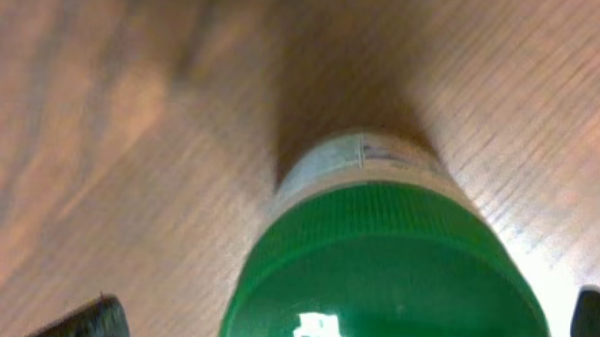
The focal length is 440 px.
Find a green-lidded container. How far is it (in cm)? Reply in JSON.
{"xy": [386, 324], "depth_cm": 7.6}
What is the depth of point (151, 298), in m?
0.174
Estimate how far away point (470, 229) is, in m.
0.081
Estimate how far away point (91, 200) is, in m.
0.163
